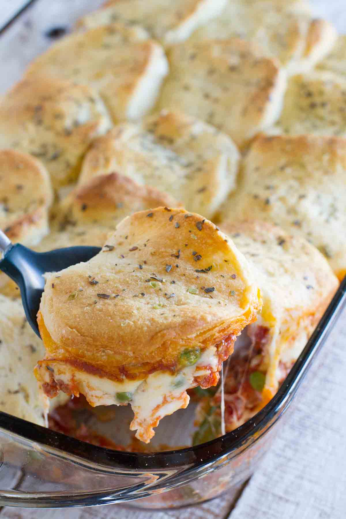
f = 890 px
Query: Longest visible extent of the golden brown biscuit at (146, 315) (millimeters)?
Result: approximately 83 mm
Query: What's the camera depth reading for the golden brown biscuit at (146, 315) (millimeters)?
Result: approximately 306 mm
